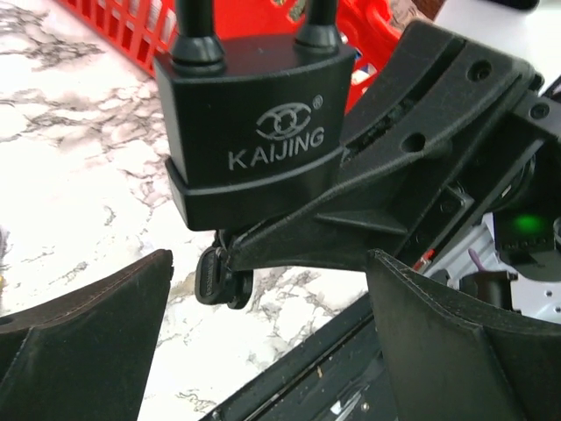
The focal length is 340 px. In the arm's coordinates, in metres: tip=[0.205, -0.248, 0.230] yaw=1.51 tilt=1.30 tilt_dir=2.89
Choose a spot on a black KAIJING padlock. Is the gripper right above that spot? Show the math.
Black KAIJING padlock: at (254, 104)
Where the gripper would land: (268, 257)
Error right in the image ≈ -0.043 m
Error up in the image ≈ 0.019 m
Image right, in the arm's axes = (cos(yaw), sin(yaw)) = (cos(1.51), sin(1.51)) = (0.061, 0.998)
Image up, in the arm's axes = (-sin(yaw), cos(yaw)) = (-0.998, 0.061)
Move = error right × image right + error up × image up = -0.043 × (0.061, 0.998) + 0.019 × (-0.998, 0.061) = (-0.022, -0.042) m
New position = tip + move = (0.205, -0.248) + (-0.022, -0.042) = (0.183, -0.290) m
Length of the move = √((-0.022)² + (-0.042)²) = 0.047 m
Lined up (within 0.02 m)? 0.047 ≥ 0.02, so no
